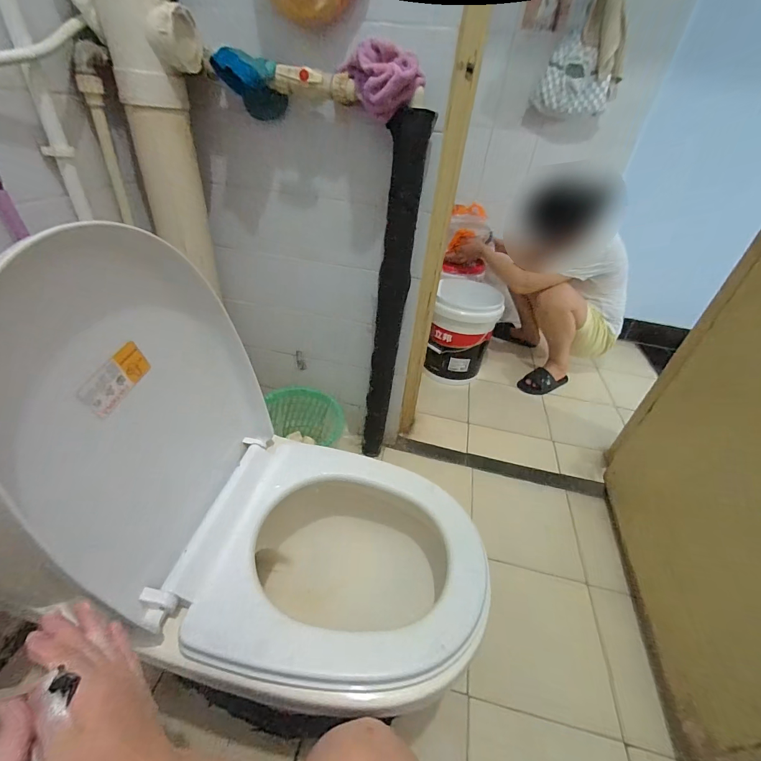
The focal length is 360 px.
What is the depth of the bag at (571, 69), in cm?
137.0
